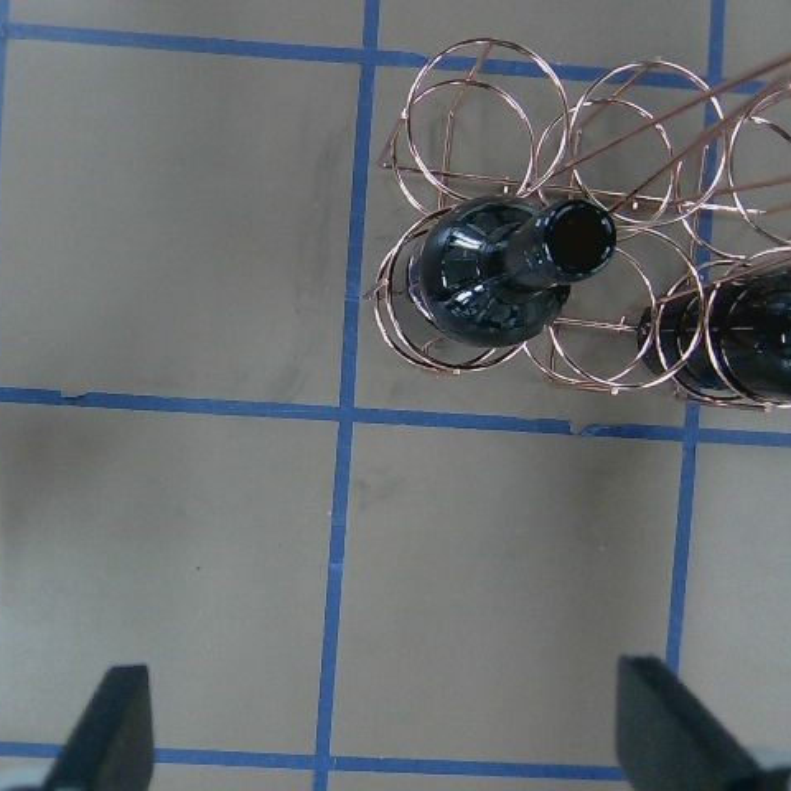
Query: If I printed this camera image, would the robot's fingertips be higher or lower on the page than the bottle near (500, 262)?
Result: Lower
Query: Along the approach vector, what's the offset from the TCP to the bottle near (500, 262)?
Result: Approximately 17.1 cm
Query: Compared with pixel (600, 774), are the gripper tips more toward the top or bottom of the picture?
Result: Top
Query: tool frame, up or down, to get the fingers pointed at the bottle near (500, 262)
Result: Up
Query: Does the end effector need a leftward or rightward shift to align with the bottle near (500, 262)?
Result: Right
